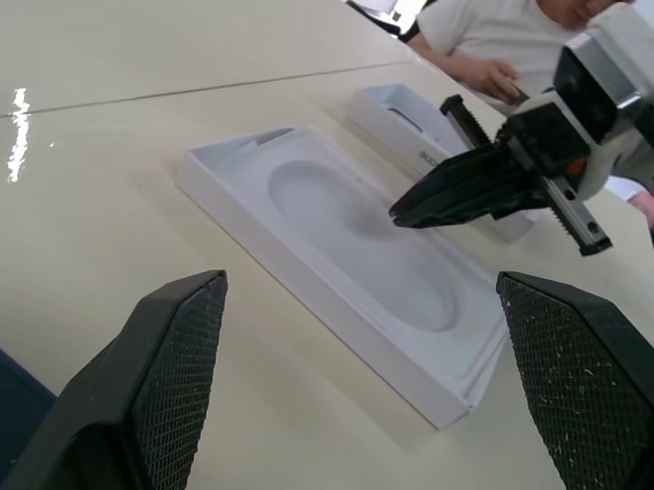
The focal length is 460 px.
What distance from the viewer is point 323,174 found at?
0.314 metres

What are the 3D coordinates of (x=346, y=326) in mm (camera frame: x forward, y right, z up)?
(224, 10, -40)

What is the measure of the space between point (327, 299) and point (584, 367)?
16.0cm

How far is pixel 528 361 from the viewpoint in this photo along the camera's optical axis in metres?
0.090

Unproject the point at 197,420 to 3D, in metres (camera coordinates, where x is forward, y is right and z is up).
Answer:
(0.082, -0.024, -0.032)

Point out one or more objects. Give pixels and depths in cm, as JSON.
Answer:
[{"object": "white shirt", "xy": [495, 24], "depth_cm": 94.7}]

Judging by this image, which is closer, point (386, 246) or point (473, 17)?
point (386, 246)

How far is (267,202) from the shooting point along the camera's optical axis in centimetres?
26.0

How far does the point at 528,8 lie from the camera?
0.930 meters

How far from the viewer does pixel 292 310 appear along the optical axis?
226 mm

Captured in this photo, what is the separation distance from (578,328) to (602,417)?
0.045ft

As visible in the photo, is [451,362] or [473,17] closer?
[451,362]

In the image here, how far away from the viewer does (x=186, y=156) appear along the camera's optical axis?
0.782 ft

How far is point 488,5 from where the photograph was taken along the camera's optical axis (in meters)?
0.947

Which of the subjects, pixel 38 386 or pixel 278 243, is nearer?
pixel 38 386

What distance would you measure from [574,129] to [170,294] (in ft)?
0.765

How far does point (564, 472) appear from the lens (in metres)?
0.077

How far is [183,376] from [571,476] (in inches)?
2.62
